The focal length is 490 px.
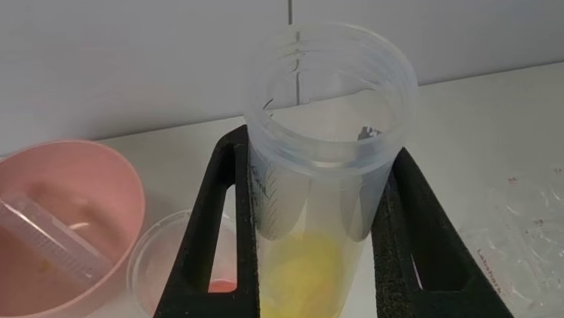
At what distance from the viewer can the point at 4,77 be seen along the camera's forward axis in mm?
401

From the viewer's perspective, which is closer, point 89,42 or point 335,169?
point 335,169

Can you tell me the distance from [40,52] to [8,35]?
0.086 feet

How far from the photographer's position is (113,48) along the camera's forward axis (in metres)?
0.404

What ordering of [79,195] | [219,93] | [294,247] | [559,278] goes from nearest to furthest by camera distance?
[294,247] < [559,278] < [79,195] < [219,93]

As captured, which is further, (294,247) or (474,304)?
(294,247)

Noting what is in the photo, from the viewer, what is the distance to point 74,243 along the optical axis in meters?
0.376

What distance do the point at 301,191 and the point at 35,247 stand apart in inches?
13.50

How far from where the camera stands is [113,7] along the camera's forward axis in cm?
37.6

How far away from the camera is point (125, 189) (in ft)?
1.272

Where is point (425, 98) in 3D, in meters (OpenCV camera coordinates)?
(0.147, -0.062, 0.503)

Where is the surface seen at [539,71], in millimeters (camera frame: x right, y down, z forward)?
(274, -93, 520)

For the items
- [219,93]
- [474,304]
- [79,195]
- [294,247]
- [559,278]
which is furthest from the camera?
[219,93]

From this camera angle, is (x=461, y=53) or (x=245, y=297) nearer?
(x=245, y=297)

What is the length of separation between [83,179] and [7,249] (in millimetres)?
81

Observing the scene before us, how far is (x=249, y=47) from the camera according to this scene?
1.437 feet

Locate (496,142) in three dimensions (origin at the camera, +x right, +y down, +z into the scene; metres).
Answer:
(0.204, -0.016, 0.466)

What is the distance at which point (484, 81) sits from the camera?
515 millimetres

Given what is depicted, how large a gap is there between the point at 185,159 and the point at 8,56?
0.174 metres

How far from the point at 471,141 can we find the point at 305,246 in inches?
15.54

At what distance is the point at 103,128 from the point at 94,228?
11.3 cm

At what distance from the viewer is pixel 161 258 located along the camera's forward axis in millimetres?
319

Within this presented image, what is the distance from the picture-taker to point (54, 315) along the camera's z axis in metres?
0.304
